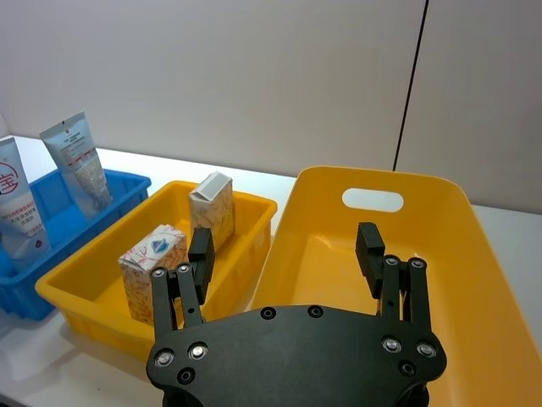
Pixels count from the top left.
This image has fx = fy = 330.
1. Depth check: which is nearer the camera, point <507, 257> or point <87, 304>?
point <87, 304>
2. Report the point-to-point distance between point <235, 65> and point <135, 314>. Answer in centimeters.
~44.7 centimetres
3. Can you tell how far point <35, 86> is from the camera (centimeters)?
~76.7 centimetres
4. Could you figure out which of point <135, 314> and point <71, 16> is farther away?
point <71, 16>
